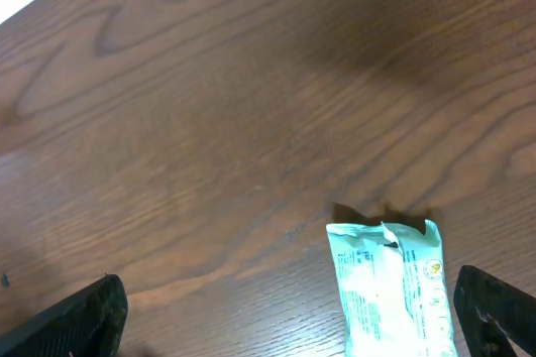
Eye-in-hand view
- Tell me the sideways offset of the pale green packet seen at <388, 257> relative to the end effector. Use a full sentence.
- Measured left/right from the fingertips, the pale green packet seen at <388, 257> sits 0.070 metres to the right.
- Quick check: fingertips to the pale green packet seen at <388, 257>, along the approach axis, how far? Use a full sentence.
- For the fingertips to be even with the pale green packet seen at <388, 257>, the arm must advance 0.106 metres.
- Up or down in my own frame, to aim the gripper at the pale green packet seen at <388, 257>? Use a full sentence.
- For pointing at the pale green packet seen at <388, 257>, the required vertical shift in the end effector's frame is down.
